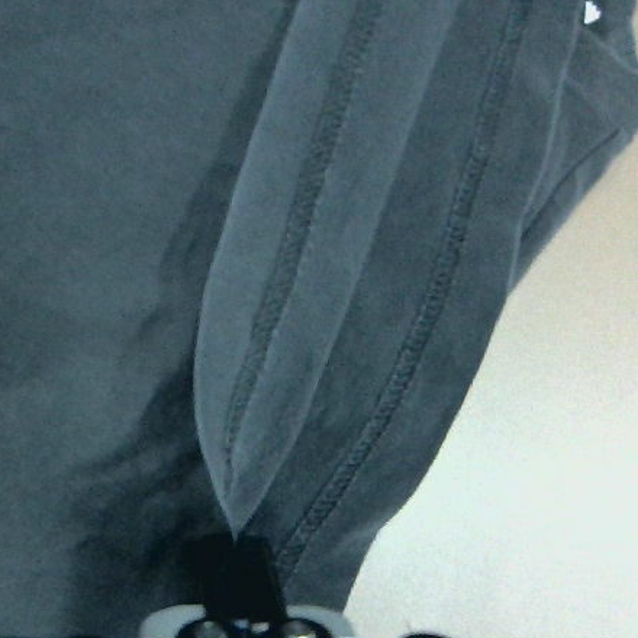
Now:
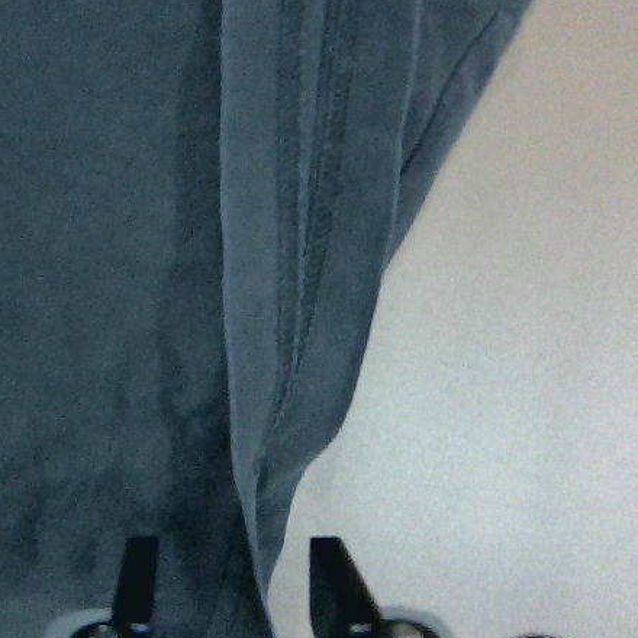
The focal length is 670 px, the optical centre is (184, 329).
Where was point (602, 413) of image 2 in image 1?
out of view
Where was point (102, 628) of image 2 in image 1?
on the gripper
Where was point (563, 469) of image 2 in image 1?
out of view
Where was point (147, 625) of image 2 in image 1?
on the gripper
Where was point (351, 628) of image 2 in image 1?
on the gripper
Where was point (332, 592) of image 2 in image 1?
on the gripper
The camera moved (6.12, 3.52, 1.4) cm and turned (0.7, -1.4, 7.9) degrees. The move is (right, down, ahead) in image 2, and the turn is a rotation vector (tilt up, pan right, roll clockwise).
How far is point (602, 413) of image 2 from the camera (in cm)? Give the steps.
In image 1: out of view, so can't triangulate
Depth ≈ 21.7 cm
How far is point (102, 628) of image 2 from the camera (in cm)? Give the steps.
In image 1: it moves with the camera, so can't triangulate
Depth ≈ 11.3 cm
